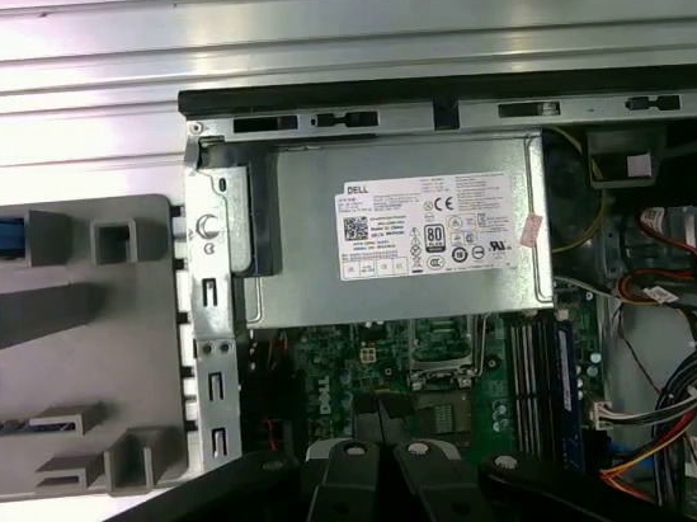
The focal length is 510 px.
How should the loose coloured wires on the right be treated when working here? Move them gently, without tugging
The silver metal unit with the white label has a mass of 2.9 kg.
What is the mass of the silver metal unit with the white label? The silver metal unit has a mass of 2.9 kg.
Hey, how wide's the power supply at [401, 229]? 78 mm
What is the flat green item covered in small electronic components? A motherboard
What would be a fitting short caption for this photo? Robot gripper over an open desktop computer
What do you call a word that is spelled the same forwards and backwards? A word spelled the same in both directions is called a palindrome.
